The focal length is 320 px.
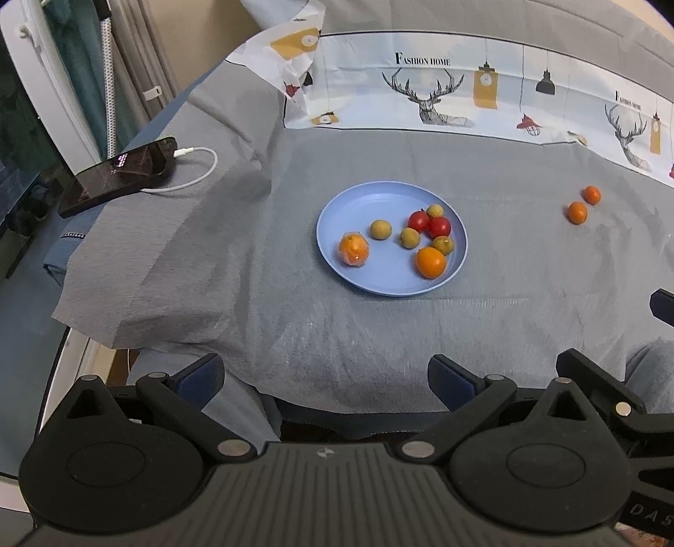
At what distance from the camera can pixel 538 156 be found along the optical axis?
493 millimetres

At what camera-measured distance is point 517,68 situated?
0.498 m

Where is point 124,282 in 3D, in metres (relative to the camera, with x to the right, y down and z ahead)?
(-0.174, 0.001, 0.228)

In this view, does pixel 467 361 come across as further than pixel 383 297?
No

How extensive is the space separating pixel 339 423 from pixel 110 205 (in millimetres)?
341

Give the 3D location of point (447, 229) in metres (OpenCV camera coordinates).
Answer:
(0.155, -0.068, 0.383)

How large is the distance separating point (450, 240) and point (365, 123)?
354mm

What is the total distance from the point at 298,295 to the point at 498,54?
0.687m

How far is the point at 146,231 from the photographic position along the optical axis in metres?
0.256

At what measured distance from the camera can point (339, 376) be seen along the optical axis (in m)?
0.319

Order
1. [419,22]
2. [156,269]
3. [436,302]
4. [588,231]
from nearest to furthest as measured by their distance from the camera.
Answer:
[156,269] → [436,302] → [588,231] → [419,22]

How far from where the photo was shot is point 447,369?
12.1cm

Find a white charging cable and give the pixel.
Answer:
(184,151)

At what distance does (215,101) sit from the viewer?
356 millimetres

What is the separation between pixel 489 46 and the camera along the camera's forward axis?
0.482 meters

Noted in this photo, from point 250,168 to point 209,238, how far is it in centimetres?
13.0

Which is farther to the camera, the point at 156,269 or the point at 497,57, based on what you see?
the point at 497,57

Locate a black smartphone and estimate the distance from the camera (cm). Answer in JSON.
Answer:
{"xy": [122, 174], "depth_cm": 27.5}

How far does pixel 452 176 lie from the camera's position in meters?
0.477
